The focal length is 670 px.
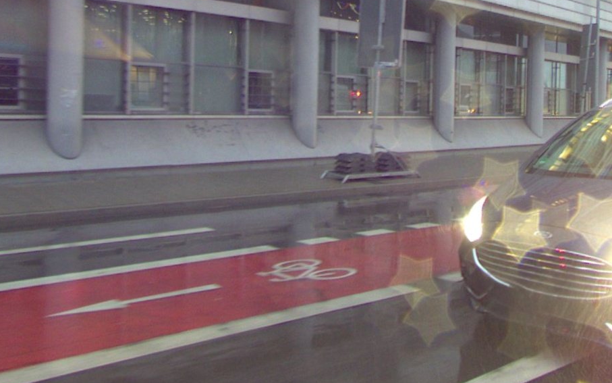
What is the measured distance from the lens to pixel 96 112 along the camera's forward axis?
12.8 meters

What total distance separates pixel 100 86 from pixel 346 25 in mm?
6990

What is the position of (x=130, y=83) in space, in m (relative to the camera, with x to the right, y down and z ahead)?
(-3.51, -2.07, 13.18)

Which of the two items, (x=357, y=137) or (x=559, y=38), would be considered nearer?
(x=357, y=137)

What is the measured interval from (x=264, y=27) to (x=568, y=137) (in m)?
11.3

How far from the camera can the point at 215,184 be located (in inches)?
464

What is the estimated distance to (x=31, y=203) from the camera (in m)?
9.23

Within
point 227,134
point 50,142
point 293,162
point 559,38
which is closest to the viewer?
point 50,142

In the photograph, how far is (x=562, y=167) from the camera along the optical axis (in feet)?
17.1

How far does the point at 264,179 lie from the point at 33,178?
161 inches

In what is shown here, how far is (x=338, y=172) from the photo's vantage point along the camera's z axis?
13414mm

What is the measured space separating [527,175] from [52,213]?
21.0 ft

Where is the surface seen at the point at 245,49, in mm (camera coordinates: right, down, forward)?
(-1384, -3137, 15165)

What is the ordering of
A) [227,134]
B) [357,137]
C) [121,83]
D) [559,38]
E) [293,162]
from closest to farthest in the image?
[121,83] < [227,134] < [293,162] < [357,137] < [559,38]

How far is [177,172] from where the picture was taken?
13.2 meters

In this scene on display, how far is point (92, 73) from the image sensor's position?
12802 millimetres

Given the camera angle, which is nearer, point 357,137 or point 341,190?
point 341,190

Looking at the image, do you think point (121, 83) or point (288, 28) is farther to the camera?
point (288, 28)

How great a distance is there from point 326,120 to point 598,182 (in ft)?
41.1

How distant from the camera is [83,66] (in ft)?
41.6

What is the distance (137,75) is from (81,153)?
2409 millimetres

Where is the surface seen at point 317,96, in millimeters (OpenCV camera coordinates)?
(261, -2167, 15792)

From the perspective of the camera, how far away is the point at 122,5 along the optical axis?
517 inches
